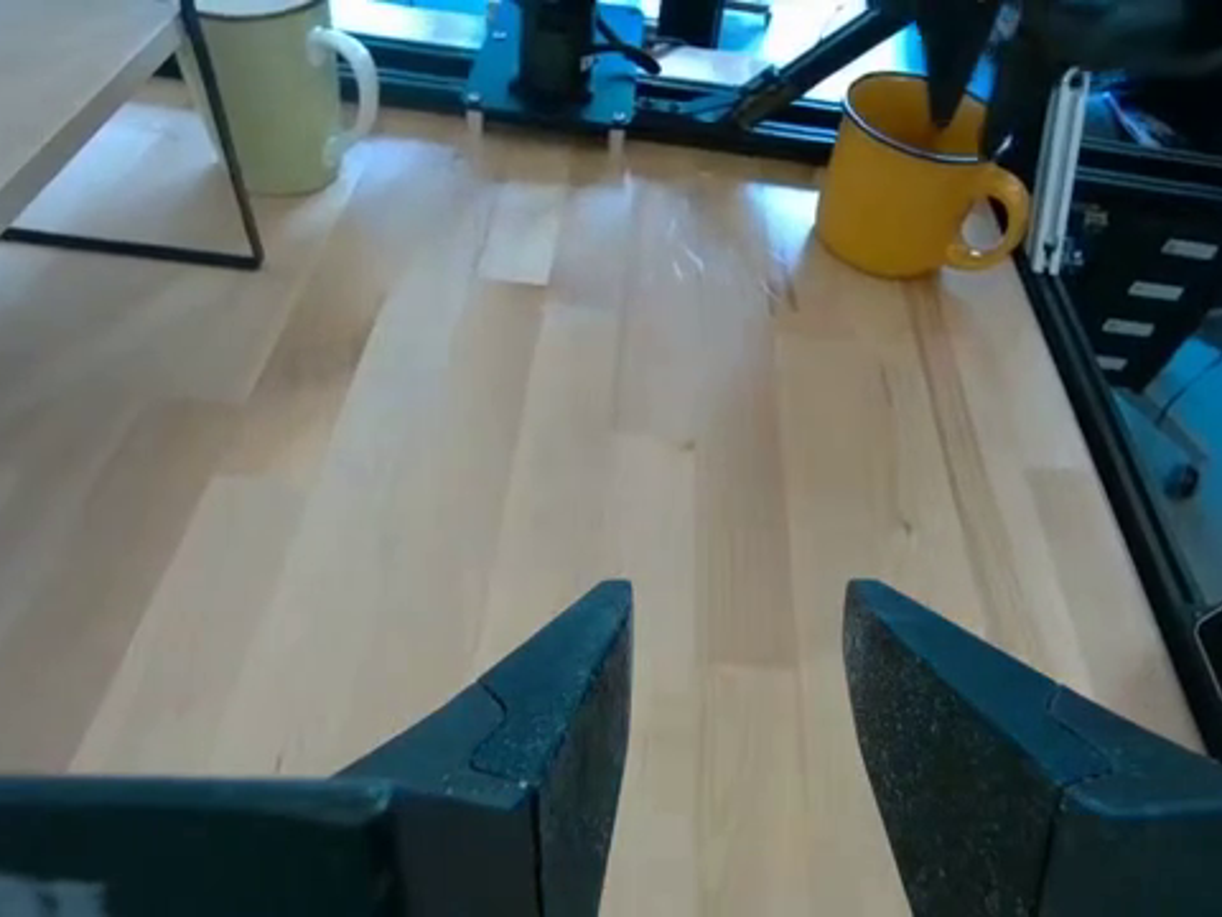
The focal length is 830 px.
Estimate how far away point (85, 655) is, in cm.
33.7
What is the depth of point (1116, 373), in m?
0.804
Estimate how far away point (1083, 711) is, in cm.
6.9
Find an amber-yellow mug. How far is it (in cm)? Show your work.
Location: (910, 179)
Opposite edges: (831, 159), (1029, 208)
Size in the image = √((1029 - 831)² + (208 - 159)²) = 204 px
True size ≈ 13.1 cm
Depth = focal length · true size / size in the image = 830 · 13.1 / 204 = 53.3 cm
